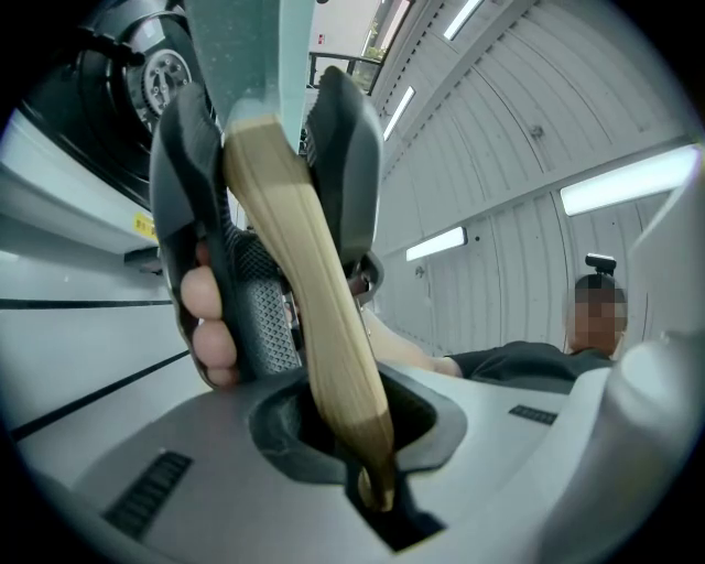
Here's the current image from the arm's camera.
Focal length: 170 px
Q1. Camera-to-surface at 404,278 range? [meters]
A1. About 3.12 meters.

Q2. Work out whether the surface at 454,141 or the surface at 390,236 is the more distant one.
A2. The surface at 390,236.

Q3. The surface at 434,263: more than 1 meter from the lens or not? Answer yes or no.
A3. Yes.

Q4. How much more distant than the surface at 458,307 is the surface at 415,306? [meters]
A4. About 0.86 meters.

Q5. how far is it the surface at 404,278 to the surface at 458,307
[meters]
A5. About 1.26 meters.

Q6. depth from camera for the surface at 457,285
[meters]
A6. About 2.01 meters.

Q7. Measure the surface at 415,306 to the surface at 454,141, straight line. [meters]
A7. About 2.66 meters.

